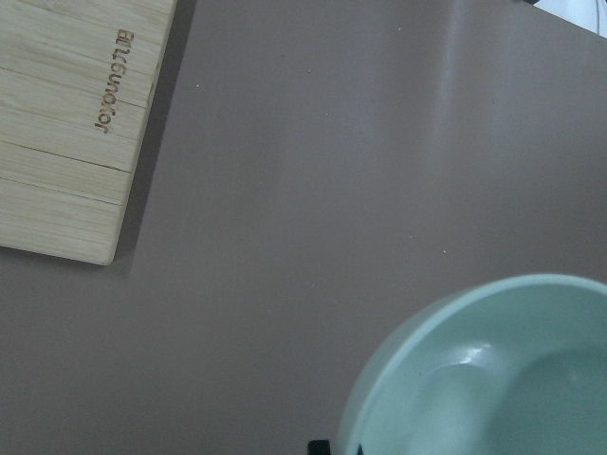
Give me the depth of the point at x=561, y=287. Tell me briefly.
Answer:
The point at x=561, y=287 sits 0.183 m from the camera.
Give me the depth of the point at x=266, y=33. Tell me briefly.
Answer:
The point at x=266, y=33 sits 0.335 m from the camera.
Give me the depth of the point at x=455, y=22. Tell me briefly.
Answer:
The point at x=455, y=22 sits 0.379 m from the camera.
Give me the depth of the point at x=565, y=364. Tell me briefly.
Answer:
The point at x=565, y=364 sits 0.190 m from the camera.
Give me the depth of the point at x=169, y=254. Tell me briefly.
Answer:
The point at x=169, y=254 sits 0.315 m from the camera.
